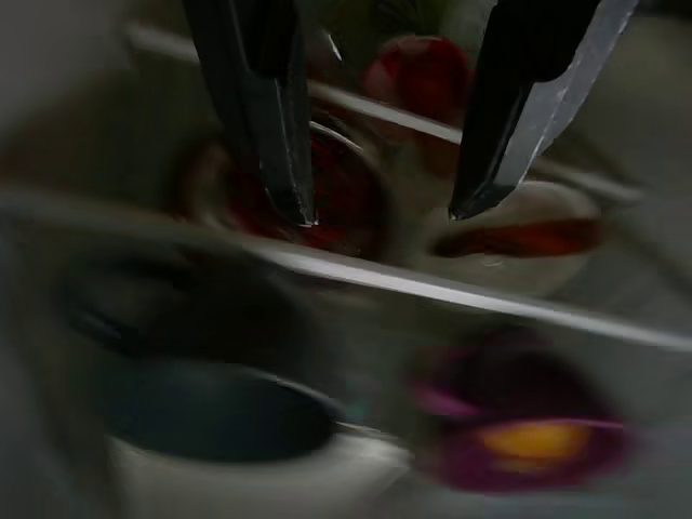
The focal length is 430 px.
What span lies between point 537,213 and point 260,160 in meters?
0.356

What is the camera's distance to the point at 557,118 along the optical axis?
7.0 cm

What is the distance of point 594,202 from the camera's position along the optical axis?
417 millimetres

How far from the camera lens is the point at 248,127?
0.072 meters

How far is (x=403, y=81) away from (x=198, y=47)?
51.5 centimetres

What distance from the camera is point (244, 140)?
0.246 feet

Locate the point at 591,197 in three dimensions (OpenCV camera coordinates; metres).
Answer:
(0.239, -0.068, 0.410)

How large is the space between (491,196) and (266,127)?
0.047 m

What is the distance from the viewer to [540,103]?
67mm

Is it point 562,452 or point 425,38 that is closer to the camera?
point 562,452

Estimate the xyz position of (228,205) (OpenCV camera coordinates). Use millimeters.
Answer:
(-98, -52, 359)

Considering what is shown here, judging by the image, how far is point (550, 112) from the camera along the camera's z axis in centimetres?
6.9

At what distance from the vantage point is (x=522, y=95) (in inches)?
2.62

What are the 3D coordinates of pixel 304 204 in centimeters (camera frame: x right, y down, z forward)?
(-0.9, -1.4, 9.4)

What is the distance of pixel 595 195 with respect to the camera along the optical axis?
409 millimetres

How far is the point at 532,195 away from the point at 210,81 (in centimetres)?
35.3

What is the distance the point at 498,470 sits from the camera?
0.813ft
